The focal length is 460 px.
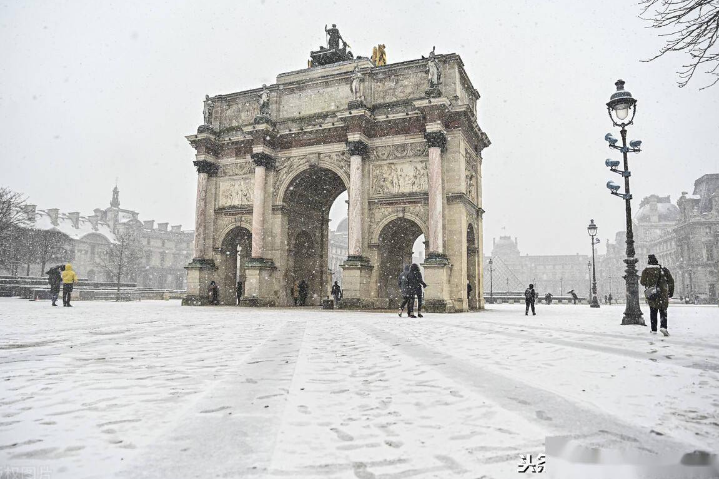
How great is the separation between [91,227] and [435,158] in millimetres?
74537

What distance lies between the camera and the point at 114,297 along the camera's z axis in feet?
102

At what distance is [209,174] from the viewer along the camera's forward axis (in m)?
26.1

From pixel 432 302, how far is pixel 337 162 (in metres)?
8.86

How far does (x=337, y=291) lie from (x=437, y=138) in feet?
29.3

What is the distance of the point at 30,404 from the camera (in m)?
3.23

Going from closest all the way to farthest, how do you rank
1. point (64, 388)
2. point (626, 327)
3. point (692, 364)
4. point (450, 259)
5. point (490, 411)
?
point (490, 411)
point (64, 388)
point (692, 364)
point (626, 327)
point (450, 259)

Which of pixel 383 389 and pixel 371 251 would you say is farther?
pixel 371 251

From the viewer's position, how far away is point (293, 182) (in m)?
24.7

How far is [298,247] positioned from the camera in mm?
26379

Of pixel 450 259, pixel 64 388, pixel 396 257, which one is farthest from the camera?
pixel 396 257

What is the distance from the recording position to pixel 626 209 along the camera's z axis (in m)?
12.4

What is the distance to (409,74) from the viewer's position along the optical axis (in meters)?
22.5

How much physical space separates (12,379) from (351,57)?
26.9 metres

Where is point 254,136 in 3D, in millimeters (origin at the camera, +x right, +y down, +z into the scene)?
(-5460, -5383, 23749)

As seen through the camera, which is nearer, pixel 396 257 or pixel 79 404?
pixel 79 404

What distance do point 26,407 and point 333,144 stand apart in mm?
21365

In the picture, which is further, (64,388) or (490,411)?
(64,388)

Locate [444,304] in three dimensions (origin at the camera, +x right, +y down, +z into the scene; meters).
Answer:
(3.61, 2.74, 19.41)

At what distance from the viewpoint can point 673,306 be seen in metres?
32.3

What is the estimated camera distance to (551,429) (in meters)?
2.72

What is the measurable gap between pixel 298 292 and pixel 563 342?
19.2 meters

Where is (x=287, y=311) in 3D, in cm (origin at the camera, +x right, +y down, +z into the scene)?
(-297, 295, 1873)
